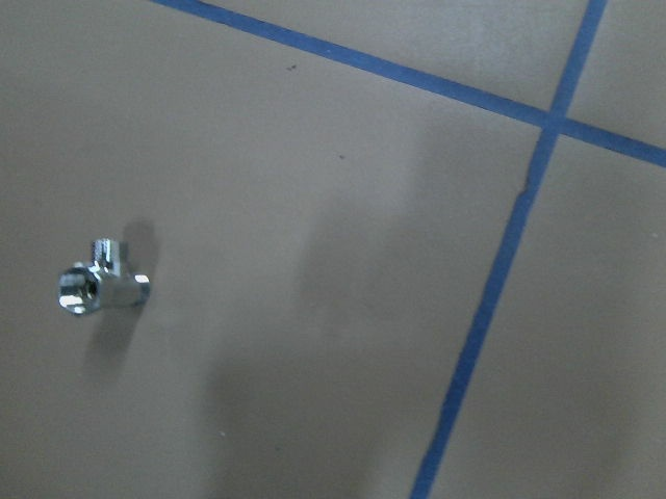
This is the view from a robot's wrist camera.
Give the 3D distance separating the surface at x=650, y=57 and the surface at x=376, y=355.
23.5 centimetres
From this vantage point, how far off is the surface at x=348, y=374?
28.2 centimetres
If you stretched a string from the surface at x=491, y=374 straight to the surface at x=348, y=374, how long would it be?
8.2 centimetres
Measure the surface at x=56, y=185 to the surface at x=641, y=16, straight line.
37.3 centimetres
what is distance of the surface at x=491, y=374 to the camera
27.3 centimetres
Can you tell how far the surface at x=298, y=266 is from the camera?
29.0 centimetres
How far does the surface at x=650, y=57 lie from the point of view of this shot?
27.7 centimetres
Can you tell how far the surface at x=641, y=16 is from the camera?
27.9 centimetres
